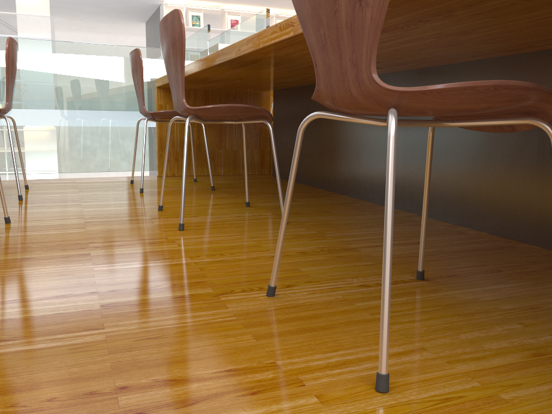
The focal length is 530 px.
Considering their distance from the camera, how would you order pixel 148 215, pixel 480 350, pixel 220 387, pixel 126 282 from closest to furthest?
pixel 220 387
pixel 480 350
pixel 126 282
pixel 148 215

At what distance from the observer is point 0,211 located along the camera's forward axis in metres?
2.01

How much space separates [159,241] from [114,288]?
451 millimetres

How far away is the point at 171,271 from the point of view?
4.05 ft

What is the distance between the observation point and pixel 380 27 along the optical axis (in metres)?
0.72

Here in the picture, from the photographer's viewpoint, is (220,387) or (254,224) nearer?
(220,387)

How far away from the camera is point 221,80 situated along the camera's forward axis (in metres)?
2.71

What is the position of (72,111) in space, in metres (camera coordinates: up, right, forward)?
(0.57, -1.21, 3.16)

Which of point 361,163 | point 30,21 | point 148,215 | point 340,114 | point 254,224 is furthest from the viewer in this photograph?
point 30,21

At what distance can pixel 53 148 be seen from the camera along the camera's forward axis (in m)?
3.14

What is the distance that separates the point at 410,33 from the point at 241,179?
2118mm

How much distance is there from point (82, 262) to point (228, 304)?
48 centimetres

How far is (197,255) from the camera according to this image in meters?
1.39

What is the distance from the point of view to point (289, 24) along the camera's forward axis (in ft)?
4.37

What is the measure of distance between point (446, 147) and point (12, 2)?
10332 mm

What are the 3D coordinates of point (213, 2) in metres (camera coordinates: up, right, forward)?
(3.43, -1.04, 8.92)

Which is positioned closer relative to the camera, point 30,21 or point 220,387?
point 220,387

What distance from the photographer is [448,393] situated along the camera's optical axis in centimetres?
69

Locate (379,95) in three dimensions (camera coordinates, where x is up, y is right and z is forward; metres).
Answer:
(0.16, 0.15, 0.76)

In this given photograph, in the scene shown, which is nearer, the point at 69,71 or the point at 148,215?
the point at 148,215

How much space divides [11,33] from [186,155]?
32.7 feet

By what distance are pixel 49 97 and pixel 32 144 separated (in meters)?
0.29

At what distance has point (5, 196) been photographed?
95.6 inches
